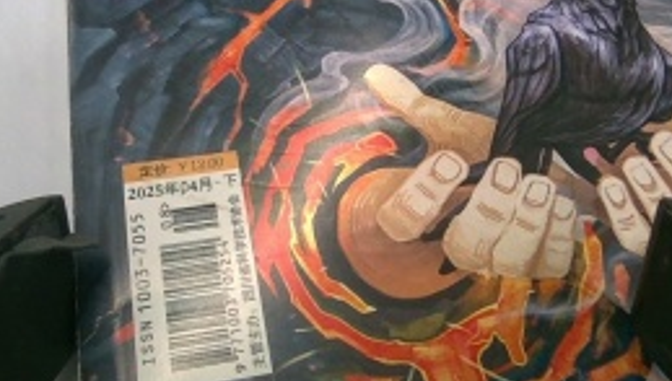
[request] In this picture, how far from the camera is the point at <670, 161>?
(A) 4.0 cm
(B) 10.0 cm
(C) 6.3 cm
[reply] (B)
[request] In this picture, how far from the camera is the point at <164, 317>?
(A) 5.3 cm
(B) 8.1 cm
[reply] (B)
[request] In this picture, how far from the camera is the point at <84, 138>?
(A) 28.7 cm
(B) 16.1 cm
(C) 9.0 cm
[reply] (C)
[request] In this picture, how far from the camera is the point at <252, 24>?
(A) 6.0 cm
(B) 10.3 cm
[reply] (B)
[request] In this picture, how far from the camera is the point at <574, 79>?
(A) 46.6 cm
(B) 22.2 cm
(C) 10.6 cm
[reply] (C)
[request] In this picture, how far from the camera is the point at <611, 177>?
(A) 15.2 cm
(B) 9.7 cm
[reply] (B)
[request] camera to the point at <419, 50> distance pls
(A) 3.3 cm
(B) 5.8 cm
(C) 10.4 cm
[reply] (C)
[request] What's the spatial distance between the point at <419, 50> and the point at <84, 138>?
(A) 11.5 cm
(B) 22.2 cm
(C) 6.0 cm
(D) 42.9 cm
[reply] (C)
